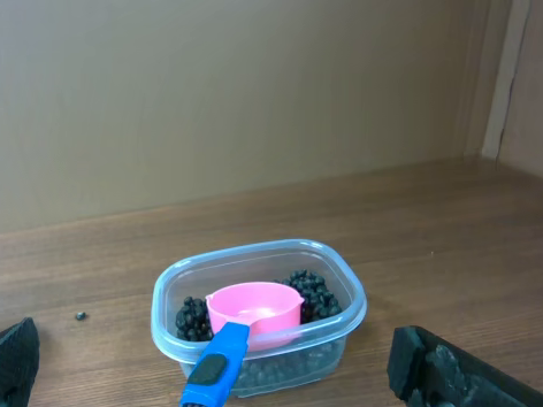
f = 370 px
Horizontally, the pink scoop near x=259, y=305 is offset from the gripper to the right.
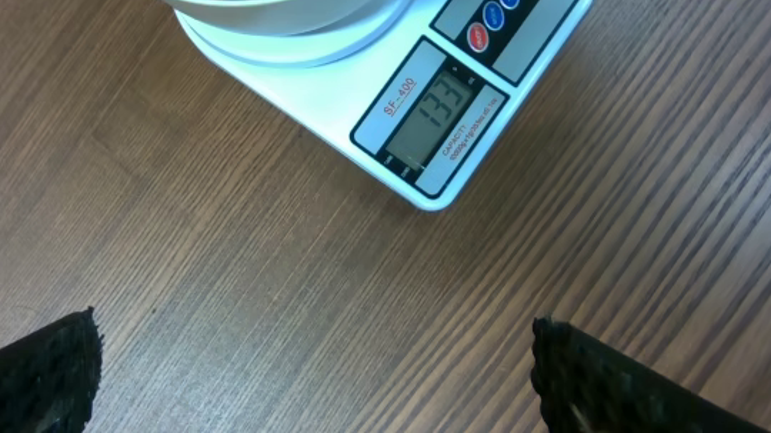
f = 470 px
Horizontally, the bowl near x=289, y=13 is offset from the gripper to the left.
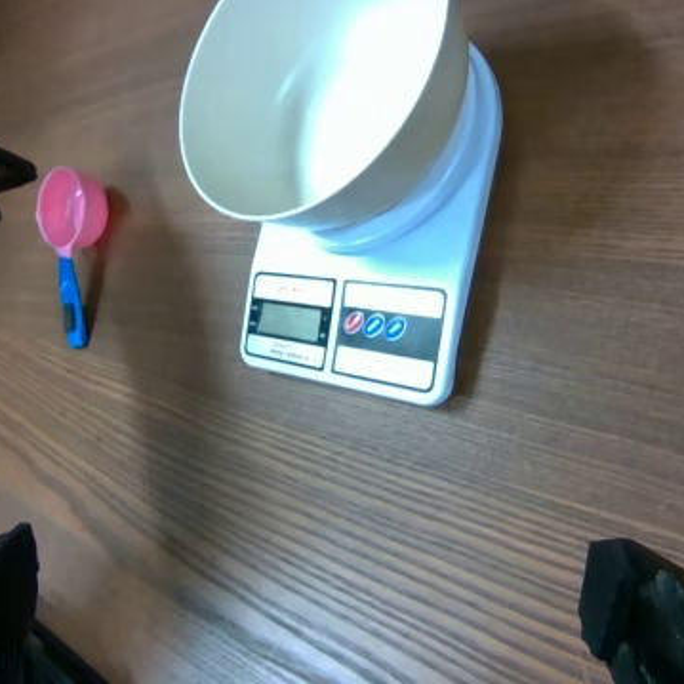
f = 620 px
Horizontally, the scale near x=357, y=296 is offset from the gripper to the right.
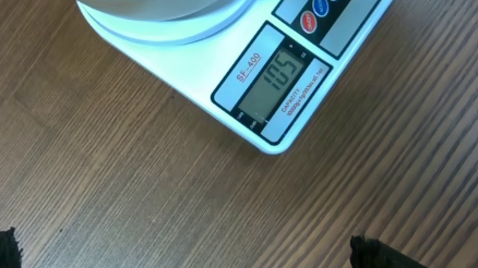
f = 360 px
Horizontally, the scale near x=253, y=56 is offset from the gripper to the right.
